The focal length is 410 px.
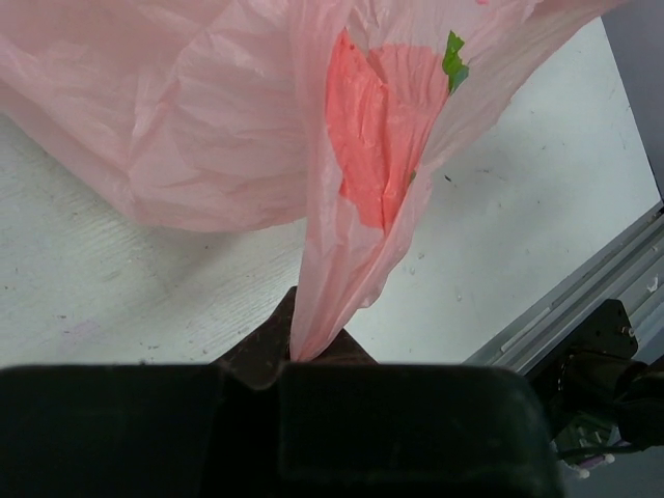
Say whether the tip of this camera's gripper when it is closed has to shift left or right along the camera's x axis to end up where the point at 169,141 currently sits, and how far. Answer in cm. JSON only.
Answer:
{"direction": "left", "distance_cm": 8.4}

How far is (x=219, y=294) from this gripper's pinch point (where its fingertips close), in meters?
0.15

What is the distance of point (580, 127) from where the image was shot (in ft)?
1.39

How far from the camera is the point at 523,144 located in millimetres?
392

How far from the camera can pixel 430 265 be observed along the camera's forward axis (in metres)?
0.35

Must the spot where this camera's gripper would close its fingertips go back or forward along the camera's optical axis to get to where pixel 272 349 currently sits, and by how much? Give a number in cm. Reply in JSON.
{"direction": "back", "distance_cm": 5.9}

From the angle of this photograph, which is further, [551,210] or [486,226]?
[551,210]

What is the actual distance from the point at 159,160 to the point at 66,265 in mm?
90

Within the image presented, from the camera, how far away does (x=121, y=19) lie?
0.23 meters

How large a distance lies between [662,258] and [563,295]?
0.561 ft

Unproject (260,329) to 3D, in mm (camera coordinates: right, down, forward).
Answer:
(-16, 20, 105)

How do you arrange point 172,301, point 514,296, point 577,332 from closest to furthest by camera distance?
point 172,301
point 514,296
point 577,332

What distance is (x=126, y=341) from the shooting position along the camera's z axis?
0.26 metres

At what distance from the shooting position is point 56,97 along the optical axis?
0.22 m

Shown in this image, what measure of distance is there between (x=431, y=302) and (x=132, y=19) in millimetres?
294

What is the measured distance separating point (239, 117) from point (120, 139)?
7.0 centimetres

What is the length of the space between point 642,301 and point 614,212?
0.11m

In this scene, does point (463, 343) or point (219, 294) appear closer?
point (219, 294)

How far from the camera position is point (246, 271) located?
292 mm

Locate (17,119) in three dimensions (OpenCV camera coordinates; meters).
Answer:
(-0.176, -0.077, 0.231)

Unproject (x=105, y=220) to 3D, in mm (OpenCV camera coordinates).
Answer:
(-139, -21, 258)

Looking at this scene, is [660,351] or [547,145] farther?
[660,351]

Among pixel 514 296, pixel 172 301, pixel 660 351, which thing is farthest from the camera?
pixel 660 351

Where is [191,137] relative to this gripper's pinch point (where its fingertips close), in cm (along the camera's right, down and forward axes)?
(-7.1, -8.3, 8.4)

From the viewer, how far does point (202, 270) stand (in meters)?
0.28

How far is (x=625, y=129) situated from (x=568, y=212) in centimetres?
13.4

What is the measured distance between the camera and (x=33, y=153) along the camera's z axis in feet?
0.80
